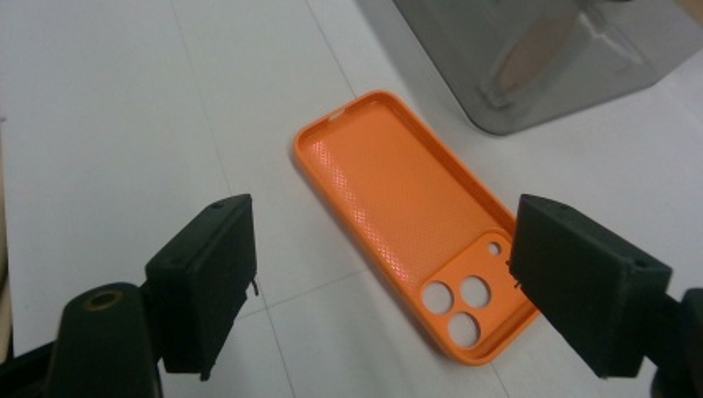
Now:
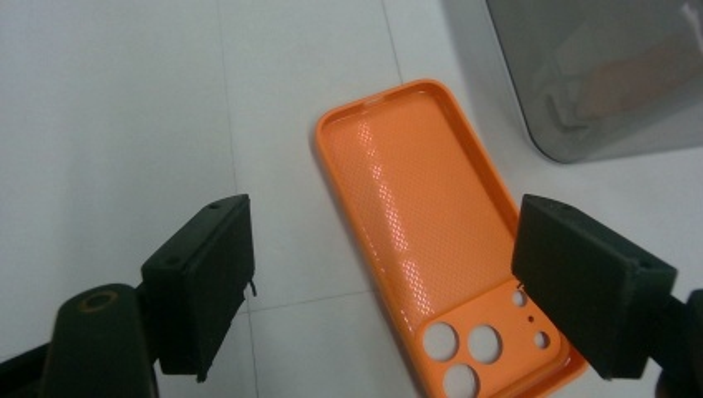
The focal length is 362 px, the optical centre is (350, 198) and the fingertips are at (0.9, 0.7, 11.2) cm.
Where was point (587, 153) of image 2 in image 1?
[520, 123]
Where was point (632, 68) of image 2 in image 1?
[528, 47]
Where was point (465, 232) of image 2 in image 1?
[438, 205]
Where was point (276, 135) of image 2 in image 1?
[260, 157]
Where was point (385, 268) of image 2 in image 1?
[378, 246]
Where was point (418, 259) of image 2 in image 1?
[405, 233]
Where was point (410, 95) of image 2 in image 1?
[365, 106]
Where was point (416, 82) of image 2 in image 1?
[368, 94]
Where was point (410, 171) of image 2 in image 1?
[381, 166]
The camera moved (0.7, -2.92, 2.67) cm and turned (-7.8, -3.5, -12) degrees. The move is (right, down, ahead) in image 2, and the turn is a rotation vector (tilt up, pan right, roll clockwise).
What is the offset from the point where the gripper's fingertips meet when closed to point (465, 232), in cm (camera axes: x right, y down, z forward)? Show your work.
Match in image 1: (438, 205)
Lens distortion: small
Without the rotation = (438, 205) rotated by (7.8, 3.5, 12) degrees = (464, 177)
Shift in y = 177 − 232 = -55 px
Pixels from centre = 177 − 198 = -21 px
Depth = (focal length × move down − pixels from centre × move ahead) ÷ shift = (362 × (-2.92) − (-21) × 2.67) ÷ (-55) = (-1057.04 − (-56.07)) ÷ (-55) = -1000.97 ÷ (-55) = 18.2 cm
Right of the camera = (x − centre x) × depth ÷ focal length = (465 − 350) × 18.2 ÷ 362 = 5.8 cm
Down from the camera = (y − centre y) × depth ÷ focal length = (232 − 198) × 18.2 ÷ 362 = 1.7 cm
Offset = (right, down, depth) − fingertips = (5.8, 1.7, 18.2) − (0.9, 0.7, 11.2) = (4.9, 1.0, 7.0) cm
Would the fingertips close on that exact spot? no
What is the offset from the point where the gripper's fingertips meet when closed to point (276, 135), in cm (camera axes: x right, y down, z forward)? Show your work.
Match in image 1: (260, 157)
Lens distortion: small
Without the rotation = (260, 157) rotated by (7.8, 3.5, 12) degrees = (297, 91)
Shift in y = 91 − 135 = -44 px
Pixels from centre = 91 − 198 = -107 px
Depth = (focal length × move down − pixels from centre × move ahead) ÷ shift = (362 × (-2.92) − (-107) × 2.67) ÷ (-44) = (-1057.04 − (-285.69)) ÷ (-44) = -771.35 ÷ (-44) = 17.5 cm
Right of the camera = (x − centre x) × depth ÷ focal length = (276 − 350) × 17.5 ÷ 362 = -3.6 cm
Down from the camera = (y − centre y) × depth ÷ focal length = (135 − 198) × 17.5 ÷ 362 = -3.0 cm
Offset = (right, down, depth) − fingertips = (-3.6, -3.0, 17.5) − (0.9, 0.7, 11.2) = (-4.5, -3.7, 6.3) cm
Would the fingertips close on that exact spot? no
